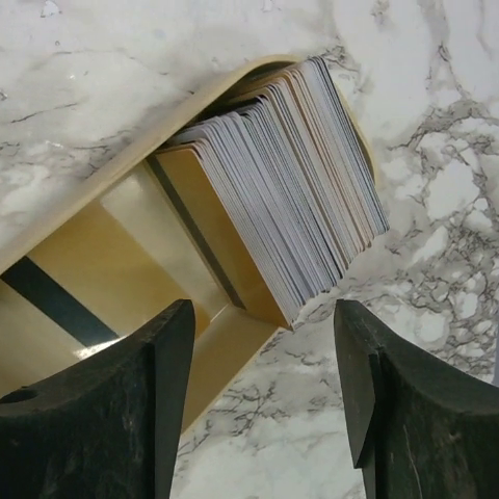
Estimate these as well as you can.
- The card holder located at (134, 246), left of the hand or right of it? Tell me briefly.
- Pretty sure it's left.
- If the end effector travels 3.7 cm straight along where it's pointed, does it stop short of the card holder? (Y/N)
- Y.
